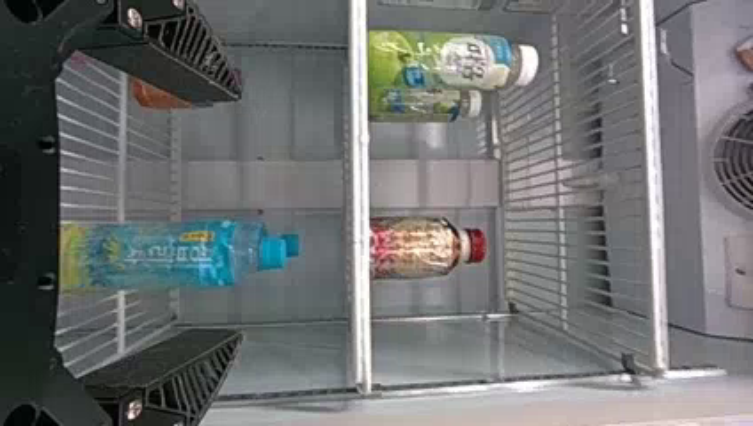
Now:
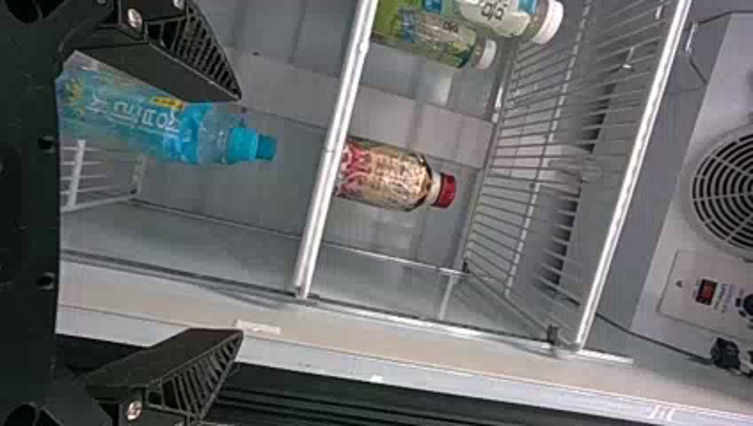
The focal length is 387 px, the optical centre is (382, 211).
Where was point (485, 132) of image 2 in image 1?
[492, 170]
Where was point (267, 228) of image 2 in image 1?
[307, 319]
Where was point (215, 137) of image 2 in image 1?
[246, 254]
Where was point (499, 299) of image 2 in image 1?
[558, 333]
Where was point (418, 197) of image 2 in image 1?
[451, 260]
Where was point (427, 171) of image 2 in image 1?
[452, 232]
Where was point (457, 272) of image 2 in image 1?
[504, 315]
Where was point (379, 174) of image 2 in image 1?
[408, 249]
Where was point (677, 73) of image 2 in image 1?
[664, 78]
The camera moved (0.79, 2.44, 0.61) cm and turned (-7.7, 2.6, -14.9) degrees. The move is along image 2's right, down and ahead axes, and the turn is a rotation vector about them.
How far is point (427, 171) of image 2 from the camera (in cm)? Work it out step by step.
Same point in image 1: (452, 232)
Lens distortion: small
With the camera's turn undone = (452, 232) rotated by (7.7, -2.6, 14.9) degrees = (433, 195)
Shift in y = 195 - 171 = 24 px
Pixels from centre = 195 - 211 = -16 px
Depth = (focal length · move down - pixels from centre · move ahead) / shift = (387 · 2.44 - (-16) · 0.61) / 24 = (944.28 - (-9.76)) / 24 = 954.04 / 24 = 39.8 cm
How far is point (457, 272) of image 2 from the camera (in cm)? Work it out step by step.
Same point in image 1: (504, 315)
Lens distortion: small
With the camera's turn undone = (504, 315) rotated by (7.7, -2.6, 14.9) degrees = (459, 285)
Shift in y = 285 - 272 = 13 px
Pixels from centre = 285 - 211 = 74 px
Depth = (focal length · move down - pixels from centre · move ahead) / shift = (387 · 2.44 - 74 · 0.61) / 13 = (944.28 - 45.14) / 13 = 899.14 / 13 = 69.2 cm
